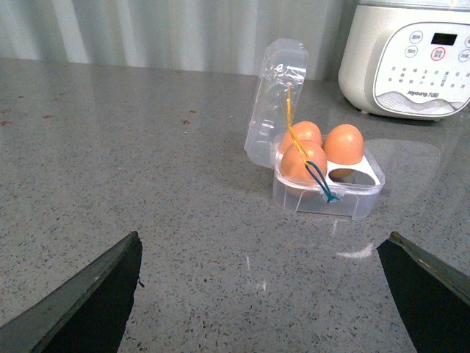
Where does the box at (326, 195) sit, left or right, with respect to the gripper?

Right for the box at (326, 195).

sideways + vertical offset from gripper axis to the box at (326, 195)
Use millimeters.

Move the gripper 66 millimeters to the right and 60 millimeters down.

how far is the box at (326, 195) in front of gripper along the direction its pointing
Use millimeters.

About 124 millimeters, forward only.

